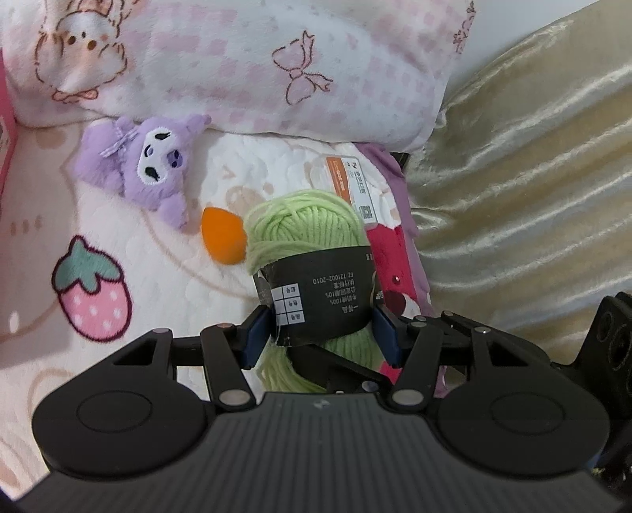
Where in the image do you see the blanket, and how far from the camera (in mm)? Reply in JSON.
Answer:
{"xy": [91, 284], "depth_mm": 174}

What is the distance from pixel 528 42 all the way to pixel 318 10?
611mm

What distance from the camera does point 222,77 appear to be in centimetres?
22.6

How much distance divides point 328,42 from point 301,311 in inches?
9.95

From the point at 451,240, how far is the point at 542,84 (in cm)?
45.6

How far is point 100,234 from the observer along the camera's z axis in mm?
186

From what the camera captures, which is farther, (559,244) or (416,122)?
(559,244)

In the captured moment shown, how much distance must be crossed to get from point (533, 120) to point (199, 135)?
2.201 feet

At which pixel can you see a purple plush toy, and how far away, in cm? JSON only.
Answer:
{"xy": [152, 166], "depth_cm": 19.4}

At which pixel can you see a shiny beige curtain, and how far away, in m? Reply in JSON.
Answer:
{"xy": [525, 178], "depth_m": 0.546}

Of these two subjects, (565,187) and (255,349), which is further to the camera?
(565,187)

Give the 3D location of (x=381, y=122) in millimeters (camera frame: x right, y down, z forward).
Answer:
(75, -150, 334)

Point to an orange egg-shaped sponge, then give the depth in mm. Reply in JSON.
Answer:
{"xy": [221, 237], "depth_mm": 227}

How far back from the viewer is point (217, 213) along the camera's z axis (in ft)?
0.767

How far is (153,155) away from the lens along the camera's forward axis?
194mm

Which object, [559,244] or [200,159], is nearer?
[200,159]

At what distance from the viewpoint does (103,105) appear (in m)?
0.184

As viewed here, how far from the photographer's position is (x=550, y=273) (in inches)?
18.14

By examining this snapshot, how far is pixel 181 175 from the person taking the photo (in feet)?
0.700

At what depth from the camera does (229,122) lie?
0.887 feet

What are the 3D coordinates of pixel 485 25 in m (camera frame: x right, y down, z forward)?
(0.360, -0.478, 0.434)
